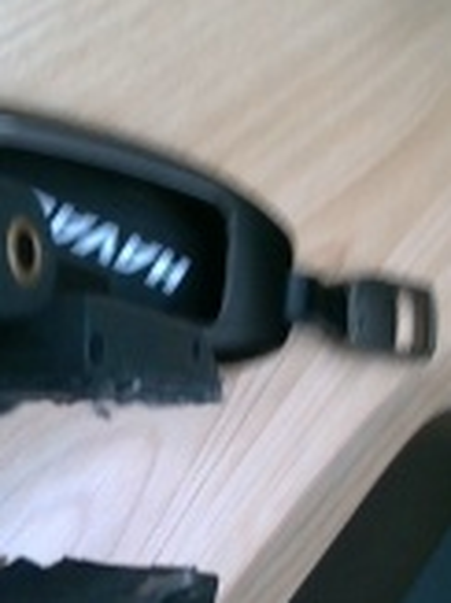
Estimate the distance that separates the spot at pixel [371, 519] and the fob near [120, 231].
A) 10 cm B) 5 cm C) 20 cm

A)

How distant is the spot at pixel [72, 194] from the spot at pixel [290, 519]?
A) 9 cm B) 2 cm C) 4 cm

A)

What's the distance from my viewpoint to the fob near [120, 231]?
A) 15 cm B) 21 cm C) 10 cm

A)

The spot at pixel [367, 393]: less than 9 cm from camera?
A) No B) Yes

A)

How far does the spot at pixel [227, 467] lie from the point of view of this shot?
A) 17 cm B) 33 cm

A)

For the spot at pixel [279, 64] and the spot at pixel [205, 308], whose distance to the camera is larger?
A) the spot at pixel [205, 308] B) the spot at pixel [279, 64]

B)

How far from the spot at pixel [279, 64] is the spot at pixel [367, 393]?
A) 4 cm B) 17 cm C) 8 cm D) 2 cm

C)

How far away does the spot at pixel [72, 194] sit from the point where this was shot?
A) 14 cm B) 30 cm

A)

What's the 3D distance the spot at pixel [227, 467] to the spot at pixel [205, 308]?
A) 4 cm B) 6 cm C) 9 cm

A)

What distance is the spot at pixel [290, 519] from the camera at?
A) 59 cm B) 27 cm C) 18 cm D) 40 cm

C)

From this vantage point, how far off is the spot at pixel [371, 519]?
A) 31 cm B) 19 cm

B)

